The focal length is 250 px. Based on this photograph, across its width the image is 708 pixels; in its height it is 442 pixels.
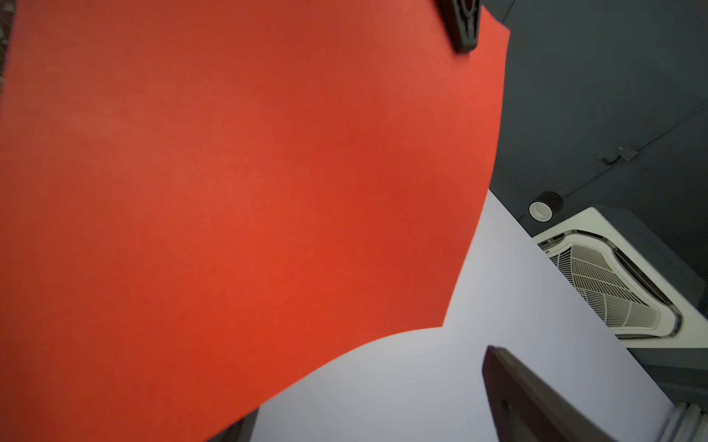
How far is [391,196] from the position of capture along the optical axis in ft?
0.417

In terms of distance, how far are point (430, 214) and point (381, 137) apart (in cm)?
5.0

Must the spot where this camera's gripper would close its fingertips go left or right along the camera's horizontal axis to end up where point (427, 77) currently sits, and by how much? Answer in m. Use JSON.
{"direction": "right", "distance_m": 0.032}

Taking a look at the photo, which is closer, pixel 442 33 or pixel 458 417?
pixel 442 33

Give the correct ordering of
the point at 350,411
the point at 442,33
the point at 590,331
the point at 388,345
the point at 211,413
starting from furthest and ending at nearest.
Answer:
the point at 590,331, the point at 388,345, the point at 350,411, the point at 442,33, the point at 211,413

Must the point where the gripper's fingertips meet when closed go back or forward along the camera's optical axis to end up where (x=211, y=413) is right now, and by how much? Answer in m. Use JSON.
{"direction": "back", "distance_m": 0.032}

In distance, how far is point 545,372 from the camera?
0.536 metres

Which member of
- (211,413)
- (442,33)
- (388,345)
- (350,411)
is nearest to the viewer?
(211,413)

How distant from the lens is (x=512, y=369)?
0.080 meters

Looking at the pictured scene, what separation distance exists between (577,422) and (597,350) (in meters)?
0.750

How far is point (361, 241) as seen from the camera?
119 millimetres

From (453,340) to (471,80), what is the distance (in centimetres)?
52.2

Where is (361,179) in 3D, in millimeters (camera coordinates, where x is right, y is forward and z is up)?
(-1, 117, 19)

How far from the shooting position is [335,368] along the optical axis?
48.9 centimetres

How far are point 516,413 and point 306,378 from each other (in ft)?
1.591

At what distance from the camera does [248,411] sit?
3.27 inches

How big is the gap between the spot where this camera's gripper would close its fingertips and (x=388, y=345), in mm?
468

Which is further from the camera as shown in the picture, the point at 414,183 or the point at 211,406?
the point at 414,183

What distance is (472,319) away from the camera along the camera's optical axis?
56.5cm

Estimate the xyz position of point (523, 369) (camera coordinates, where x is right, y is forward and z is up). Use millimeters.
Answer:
(50, 79, -44)

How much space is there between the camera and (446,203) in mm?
147

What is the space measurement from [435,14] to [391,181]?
8.5 cm

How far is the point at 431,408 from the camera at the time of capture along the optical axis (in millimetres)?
477

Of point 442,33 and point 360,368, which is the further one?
point 360,368

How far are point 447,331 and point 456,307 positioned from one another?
5.8cm

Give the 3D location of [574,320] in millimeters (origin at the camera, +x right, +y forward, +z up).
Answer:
(511, 603, -224)

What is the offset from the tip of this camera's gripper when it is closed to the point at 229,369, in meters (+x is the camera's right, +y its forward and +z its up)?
(-0.050, -0.005, 0.000)
